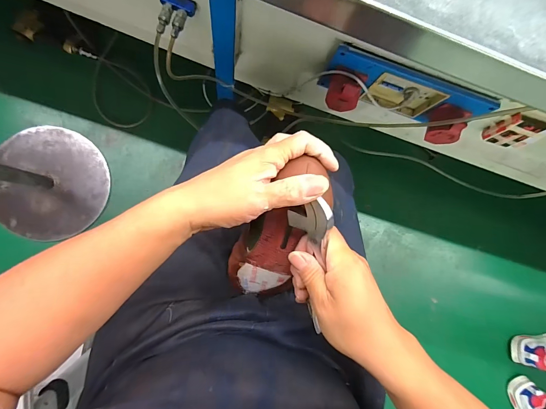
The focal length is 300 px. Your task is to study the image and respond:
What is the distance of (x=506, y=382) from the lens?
105.3 cm

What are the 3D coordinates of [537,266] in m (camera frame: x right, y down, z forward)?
(0.964, 0.226, 1.093)

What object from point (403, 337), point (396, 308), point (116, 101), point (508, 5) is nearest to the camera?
point (403, 337)

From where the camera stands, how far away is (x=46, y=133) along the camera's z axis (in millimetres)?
902

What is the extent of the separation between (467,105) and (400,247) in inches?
22.29

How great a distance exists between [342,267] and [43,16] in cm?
114.9

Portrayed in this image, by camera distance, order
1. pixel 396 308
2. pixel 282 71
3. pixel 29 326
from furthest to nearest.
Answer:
pixel 396 308 > pixel 282 71 > pixel 29 326

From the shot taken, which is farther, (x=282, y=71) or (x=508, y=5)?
(x=282, y=71)

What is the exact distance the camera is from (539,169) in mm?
825

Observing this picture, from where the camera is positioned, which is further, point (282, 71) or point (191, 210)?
point (282, 71)

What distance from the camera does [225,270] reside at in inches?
16.34

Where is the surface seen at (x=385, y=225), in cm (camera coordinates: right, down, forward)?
(39.1, 7.2, 104.3)

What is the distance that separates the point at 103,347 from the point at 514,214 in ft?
4.167

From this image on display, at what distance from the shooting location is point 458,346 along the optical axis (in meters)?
1.081

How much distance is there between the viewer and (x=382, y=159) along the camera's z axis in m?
1.216

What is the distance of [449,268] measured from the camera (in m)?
1.067

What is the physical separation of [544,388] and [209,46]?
1.523m

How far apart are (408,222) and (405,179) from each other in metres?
0.191

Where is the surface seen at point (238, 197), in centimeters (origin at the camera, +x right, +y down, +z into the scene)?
(-2.8, -0.6, 24.3)

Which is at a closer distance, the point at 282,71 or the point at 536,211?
the point at 282,71

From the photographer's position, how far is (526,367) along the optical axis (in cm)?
103.1

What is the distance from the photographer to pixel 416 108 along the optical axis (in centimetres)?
71.9

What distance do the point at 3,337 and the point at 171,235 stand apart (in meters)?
0.140
